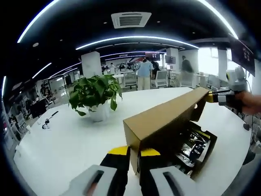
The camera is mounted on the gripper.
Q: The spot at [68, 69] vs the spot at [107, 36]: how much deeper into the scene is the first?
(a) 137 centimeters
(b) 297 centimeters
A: a
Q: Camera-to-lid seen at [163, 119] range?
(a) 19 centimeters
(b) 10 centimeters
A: b
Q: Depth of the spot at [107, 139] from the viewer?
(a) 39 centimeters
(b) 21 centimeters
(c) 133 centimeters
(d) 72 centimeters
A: a
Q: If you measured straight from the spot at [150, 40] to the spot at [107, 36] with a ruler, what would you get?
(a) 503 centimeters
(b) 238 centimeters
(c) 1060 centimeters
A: b
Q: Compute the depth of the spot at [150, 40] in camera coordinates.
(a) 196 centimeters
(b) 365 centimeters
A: b
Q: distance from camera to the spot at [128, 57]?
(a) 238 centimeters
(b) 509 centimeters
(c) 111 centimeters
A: b
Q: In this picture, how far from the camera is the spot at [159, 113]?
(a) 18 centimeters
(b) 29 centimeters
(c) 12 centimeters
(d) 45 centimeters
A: c
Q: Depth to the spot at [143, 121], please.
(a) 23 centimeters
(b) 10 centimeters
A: b
